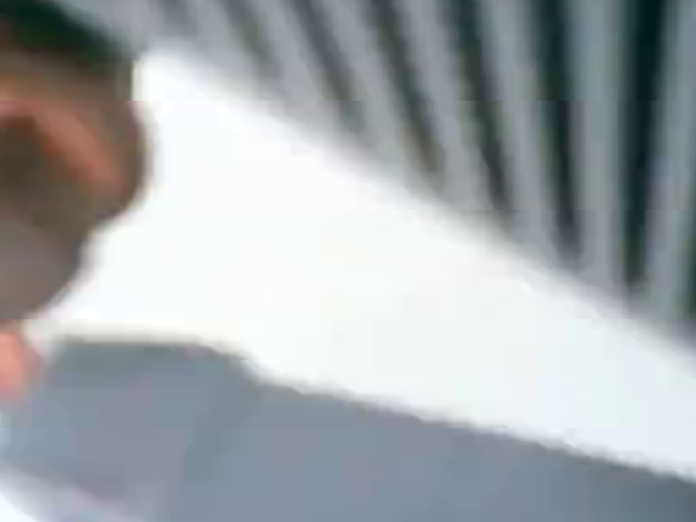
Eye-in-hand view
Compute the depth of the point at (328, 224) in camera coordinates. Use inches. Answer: About 12.8 inches.
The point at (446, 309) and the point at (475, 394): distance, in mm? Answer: About 38 millimetres.
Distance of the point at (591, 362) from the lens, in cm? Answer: About 29.0 centimetres.
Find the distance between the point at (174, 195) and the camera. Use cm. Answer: About 32.4 centimetres.
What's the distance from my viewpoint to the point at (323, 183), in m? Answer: About 0.342 metres.
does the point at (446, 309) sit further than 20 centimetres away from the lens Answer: Yes.
